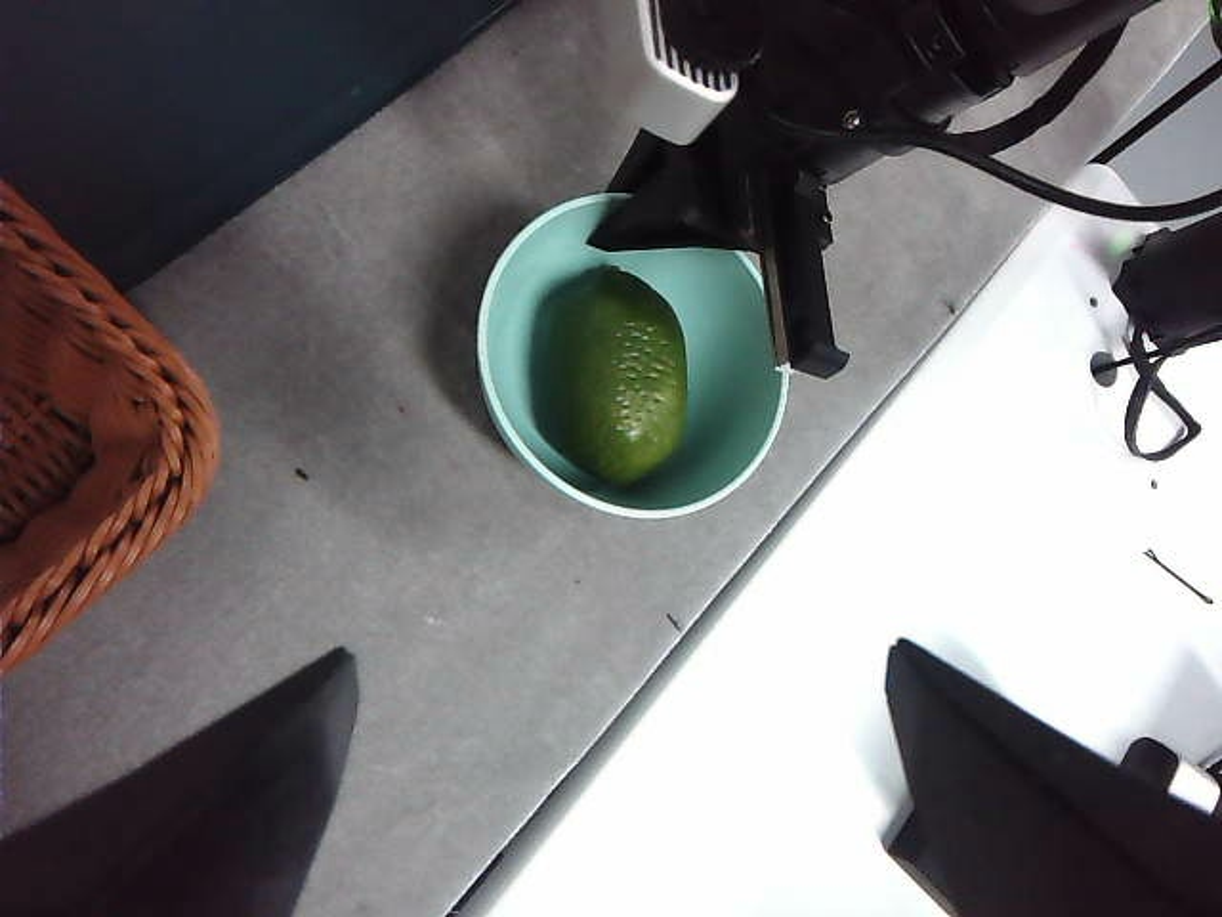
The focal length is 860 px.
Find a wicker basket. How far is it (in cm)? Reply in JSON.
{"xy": [96, 440], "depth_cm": 27.8}
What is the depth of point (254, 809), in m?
0.094
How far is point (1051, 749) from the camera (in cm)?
8.9
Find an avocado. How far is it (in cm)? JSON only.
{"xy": [621, 373], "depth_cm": 31.7}
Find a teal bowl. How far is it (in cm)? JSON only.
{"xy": [493, 352], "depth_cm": 31.6}
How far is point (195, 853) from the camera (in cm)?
8.4
